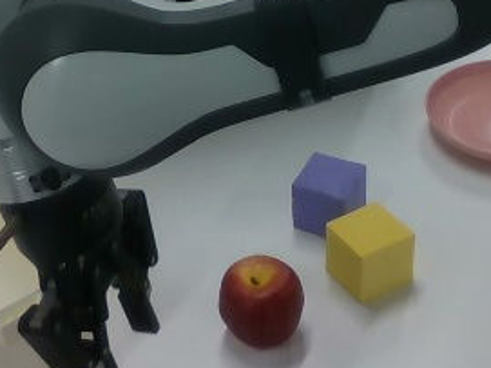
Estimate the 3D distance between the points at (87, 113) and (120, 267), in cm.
26.4
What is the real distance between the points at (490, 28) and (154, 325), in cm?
37.9
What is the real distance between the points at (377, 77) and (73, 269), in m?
0.273
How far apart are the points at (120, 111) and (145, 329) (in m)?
0.330
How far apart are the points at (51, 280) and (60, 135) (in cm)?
20.9
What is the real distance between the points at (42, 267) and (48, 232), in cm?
3.1
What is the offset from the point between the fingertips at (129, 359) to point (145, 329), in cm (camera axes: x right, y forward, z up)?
1.1, 1.4, 1.8
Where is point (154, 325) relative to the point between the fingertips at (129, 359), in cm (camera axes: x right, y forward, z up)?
1.8, 0.9, 2.2
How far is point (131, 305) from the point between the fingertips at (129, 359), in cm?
3.8
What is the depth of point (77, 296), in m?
0.706
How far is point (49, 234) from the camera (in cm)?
67.7
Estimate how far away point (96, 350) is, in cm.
72.6
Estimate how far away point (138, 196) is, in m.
0.771
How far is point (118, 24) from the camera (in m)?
0.506
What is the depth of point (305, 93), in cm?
52.2
